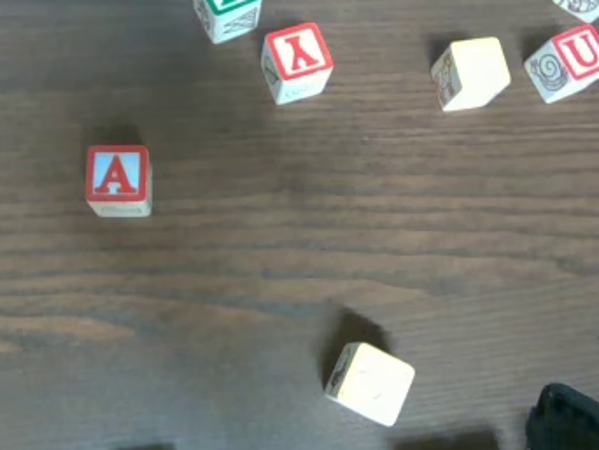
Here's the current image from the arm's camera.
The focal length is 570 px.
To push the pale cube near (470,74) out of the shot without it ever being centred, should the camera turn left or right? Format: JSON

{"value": "left"}

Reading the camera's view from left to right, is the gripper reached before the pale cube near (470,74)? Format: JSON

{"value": "yes"}

